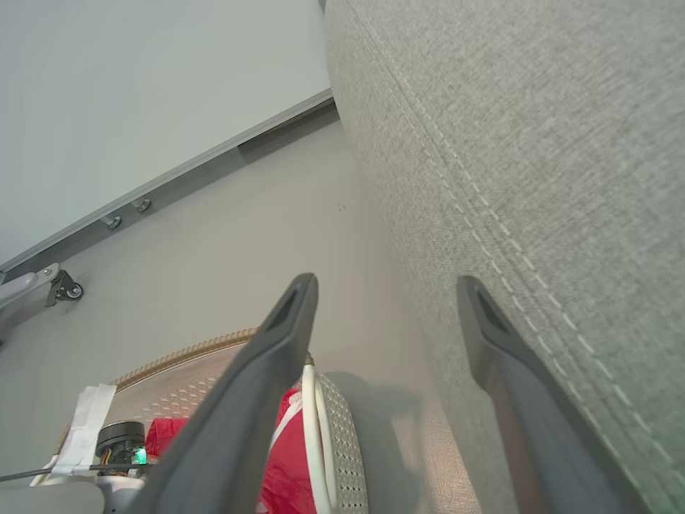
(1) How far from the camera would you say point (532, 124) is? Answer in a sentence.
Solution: Point (532, 124) has a depth from the camera of 102 millimeters.
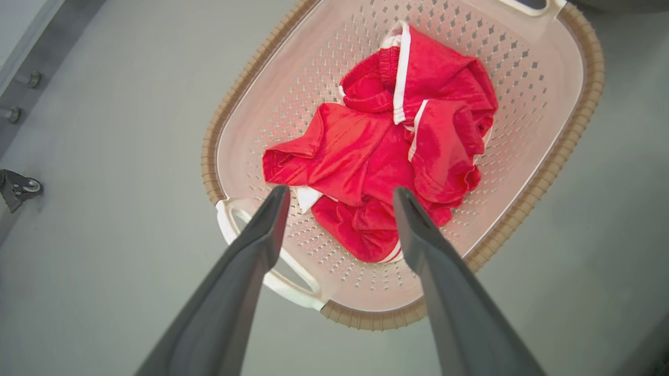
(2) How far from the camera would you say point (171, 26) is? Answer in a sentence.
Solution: Point (171, 26) has a depth from the camera of 442 millimeters.
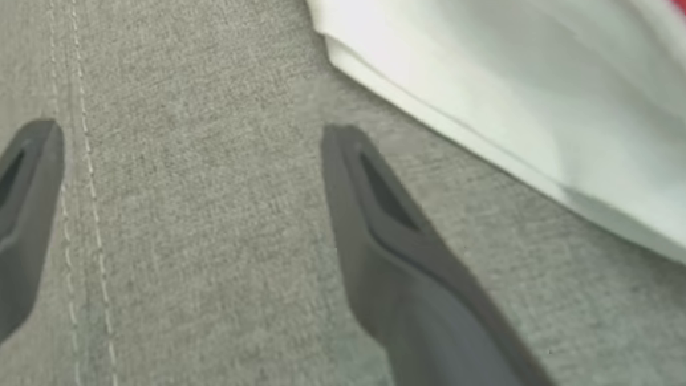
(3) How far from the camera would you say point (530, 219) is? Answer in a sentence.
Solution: Point (530, 219) has a depth from the camera of 131 millimeters.
